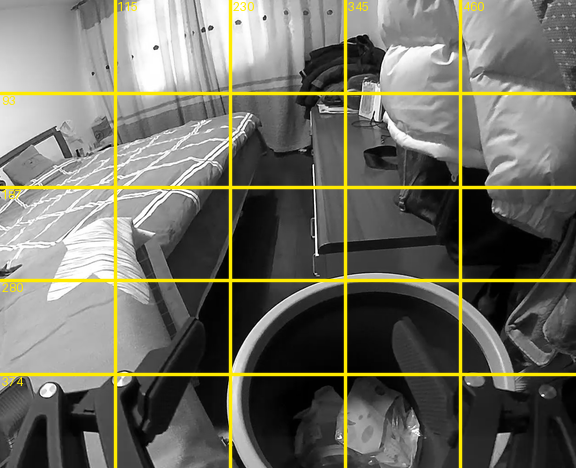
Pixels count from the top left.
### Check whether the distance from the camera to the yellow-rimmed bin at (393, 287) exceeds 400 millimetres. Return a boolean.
False

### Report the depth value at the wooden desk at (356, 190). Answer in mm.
Roughly 710 millimetres from the viewpoint.

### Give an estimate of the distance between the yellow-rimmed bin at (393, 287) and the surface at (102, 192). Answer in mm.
They're about 1304 millimetres apart.

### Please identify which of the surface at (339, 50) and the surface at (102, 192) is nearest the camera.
Looks like the surface at (102, 192).

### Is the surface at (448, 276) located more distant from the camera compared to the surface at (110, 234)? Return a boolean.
True

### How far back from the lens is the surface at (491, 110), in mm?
Roughly 162 millimetres.

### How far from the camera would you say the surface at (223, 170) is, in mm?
The camera is 1180 millimetres from the surface at (223, 170).

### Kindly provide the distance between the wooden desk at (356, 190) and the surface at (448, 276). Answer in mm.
It comes to 315 millimetres.

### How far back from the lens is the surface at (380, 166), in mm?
Roughly 803 millimetres.

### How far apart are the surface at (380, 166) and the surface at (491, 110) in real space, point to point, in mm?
They're about 662 millimetres apart.

